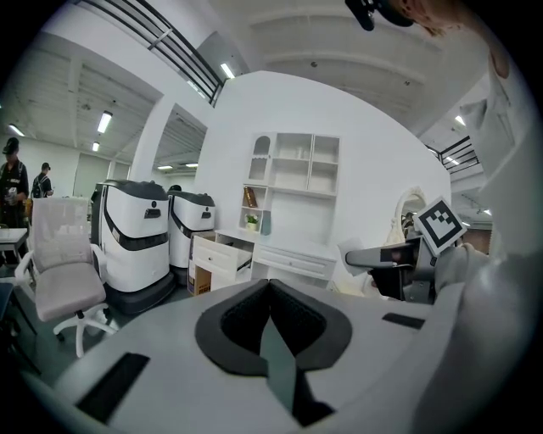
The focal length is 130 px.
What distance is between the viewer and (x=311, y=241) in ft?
4.55

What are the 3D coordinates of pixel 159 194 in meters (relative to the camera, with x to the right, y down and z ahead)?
(-0.913, -0.192, 0.869)

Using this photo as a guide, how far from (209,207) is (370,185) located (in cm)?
189.4

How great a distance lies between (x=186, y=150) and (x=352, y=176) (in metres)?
4.52

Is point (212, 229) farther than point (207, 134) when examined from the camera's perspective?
No

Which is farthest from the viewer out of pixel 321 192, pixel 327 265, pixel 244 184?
pixel 244 184

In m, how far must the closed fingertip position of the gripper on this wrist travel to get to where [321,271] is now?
0.87

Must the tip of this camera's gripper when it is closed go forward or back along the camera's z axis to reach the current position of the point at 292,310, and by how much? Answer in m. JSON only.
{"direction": "back", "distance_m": 0.034}

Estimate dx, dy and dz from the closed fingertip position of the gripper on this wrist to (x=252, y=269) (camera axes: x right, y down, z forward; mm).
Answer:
(-148, 370, 890)

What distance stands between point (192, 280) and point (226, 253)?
739 mm

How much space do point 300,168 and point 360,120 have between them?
1.06 m

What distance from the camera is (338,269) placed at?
4.291ft

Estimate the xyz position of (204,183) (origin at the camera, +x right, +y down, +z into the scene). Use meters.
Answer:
(-1.034, -0.546, 1.889)

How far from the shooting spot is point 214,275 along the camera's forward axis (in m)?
1.08

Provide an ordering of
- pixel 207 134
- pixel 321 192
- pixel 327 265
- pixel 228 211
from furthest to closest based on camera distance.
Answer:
pixel 207 134, pixel 228 211, pixel 321 192, pixel 327 265

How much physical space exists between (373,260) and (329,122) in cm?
183.1

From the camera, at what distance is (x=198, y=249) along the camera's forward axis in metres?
0.83

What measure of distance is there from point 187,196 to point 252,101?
1840 mm

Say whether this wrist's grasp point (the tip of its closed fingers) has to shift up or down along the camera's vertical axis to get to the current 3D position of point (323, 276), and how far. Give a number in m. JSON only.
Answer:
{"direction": "down", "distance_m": 0.371}

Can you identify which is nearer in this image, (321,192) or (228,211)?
(321,192)

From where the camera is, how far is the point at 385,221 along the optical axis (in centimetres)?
114.8

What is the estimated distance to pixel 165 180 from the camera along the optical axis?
5130 mm

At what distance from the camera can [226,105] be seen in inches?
72.69

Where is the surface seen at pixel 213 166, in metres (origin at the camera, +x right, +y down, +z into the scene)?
(-0.883, -0.805, 1.845)

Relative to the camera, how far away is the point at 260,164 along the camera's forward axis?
52.73 inches

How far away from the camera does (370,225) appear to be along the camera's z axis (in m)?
1.21

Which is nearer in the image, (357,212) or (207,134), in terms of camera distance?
(357,212)
